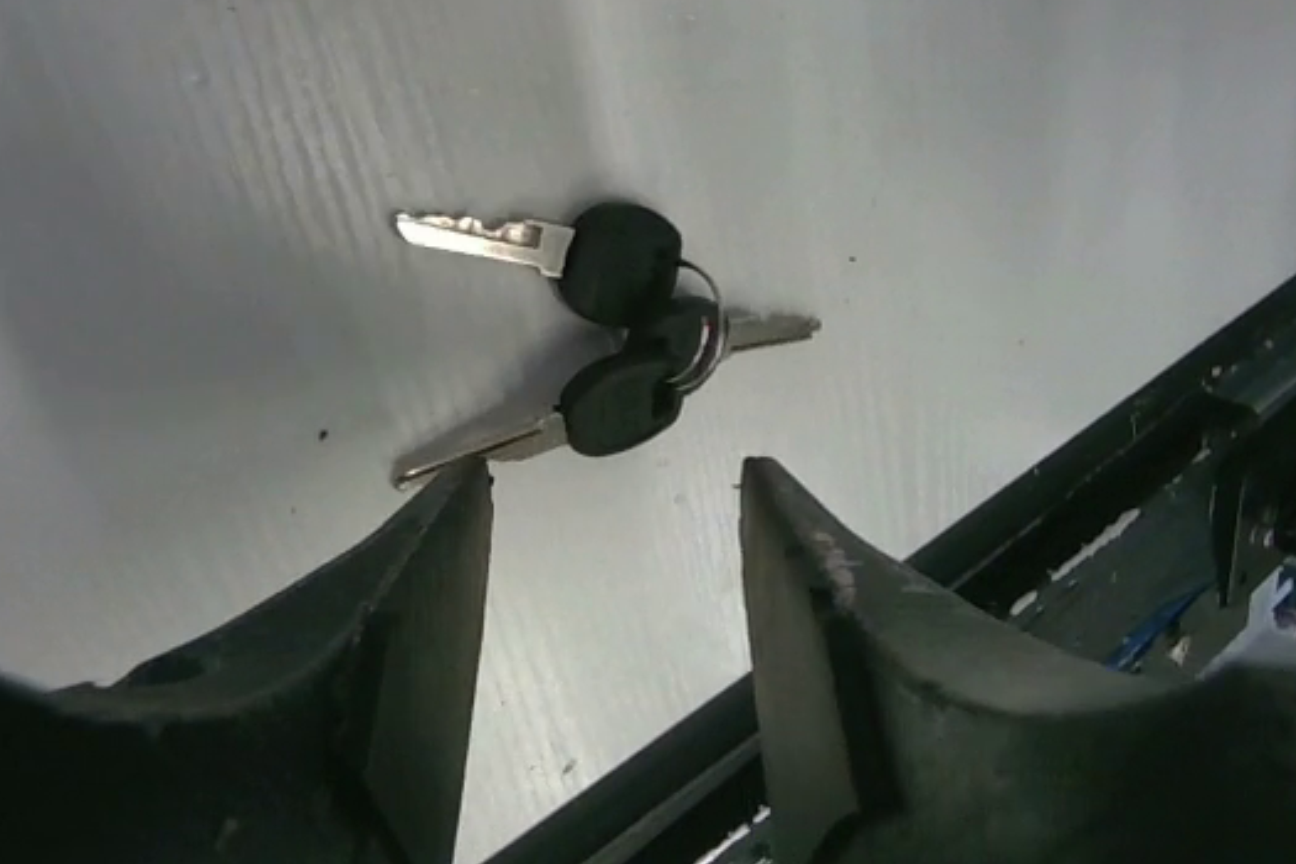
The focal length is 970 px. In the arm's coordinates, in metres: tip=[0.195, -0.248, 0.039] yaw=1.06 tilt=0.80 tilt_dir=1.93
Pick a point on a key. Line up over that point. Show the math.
Key: pixel (608, 262)
Spot straight below the gripper: (525, 423)
Offset right in the picture: about 0.016 m
Offset up in the picture: about 0.027 m
Picture right, in the arm's axes = (cos(yaw), sin(yaw)) = (cos(1.06), sin(1.06)) = (0.489, 0.872)
Picture up, in the arm's axes = (-sin(yaw), cos(yaw)) = (-0.872, 0.489)
Move = offset right * picture right + offset up * picture up = 0.016 * (0.489, 0.872) + 0.027 * (-0.872, 0.489) = (-0.016, 0.027) m
New position = tip + move = (0.195, -0.248) + (-0.016, 0.027) = (0.179, -0.221) m
Length of the move = sqrt((-0.016)^2 + 0.027^2) = 0.031 m
Lined up to begin with (within 0.02 m)? 0.031 >= 0.02, so no
